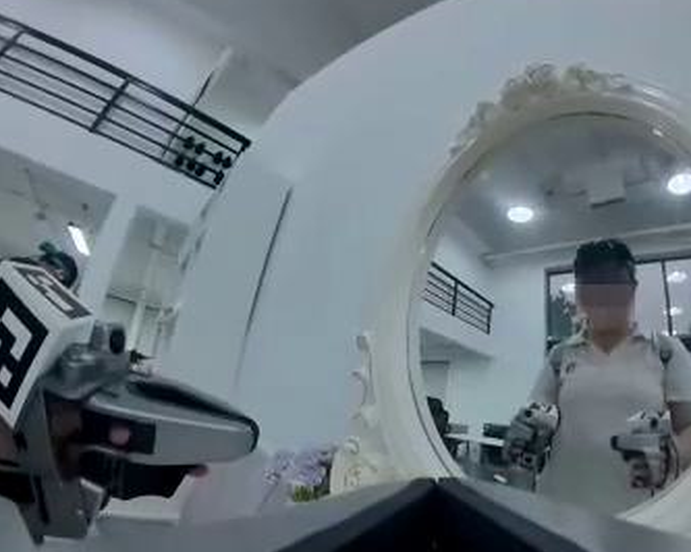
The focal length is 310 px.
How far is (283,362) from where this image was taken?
822 mm

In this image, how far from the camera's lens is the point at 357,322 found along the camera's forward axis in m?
0.611

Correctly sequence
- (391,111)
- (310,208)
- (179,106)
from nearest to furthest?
(391,111) → (310,208) → (179,106)

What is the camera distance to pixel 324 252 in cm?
85.6

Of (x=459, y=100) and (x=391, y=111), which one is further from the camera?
(x=391, y=111)

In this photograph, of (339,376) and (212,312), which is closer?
(339,376)

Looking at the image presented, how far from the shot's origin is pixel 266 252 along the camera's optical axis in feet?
4.154

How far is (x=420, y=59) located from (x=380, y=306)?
2.948ft

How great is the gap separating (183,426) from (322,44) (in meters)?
4.912

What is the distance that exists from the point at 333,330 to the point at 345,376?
0.122 metres

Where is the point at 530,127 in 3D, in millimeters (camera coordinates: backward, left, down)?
(-434, -281, -253)

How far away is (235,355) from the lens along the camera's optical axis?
3.678ft

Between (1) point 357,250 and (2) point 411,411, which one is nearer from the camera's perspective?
(2) point 411,411

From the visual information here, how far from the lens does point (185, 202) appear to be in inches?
120.34

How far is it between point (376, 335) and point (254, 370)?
24.59 inches

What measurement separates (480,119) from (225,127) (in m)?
3.539

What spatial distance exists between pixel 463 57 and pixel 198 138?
11.388 ft

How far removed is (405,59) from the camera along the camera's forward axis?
1048 millimetres

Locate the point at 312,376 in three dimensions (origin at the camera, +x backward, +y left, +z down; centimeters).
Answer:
(-67.6, 7.8, 21.7)

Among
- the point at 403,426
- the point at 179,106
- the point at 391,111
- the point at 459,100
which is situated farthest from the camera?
the point at 179,106

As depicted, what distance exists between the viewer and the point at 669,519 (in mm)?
113

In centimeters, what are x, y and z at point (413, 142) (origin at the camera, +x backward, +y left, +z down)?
(-71.5, -14.8, -31.9)

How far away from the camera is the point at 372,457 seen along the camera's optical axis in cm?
39.9
